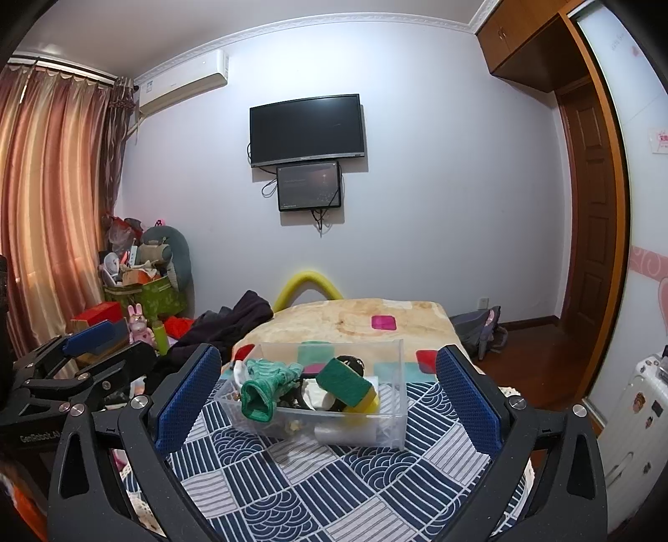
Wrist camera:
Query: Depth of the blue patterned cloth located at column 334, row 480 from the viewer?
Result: 239mm
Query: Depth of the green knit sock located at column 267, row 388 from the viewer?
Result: 276mm
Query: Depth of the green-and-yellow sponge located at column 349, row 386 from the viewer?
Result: 263mm
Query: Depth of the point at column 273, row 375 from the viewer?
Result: 305mm
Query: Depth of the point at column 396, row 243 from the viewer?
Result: 1601mm
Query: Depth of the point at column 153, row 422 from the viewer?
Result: 63mm
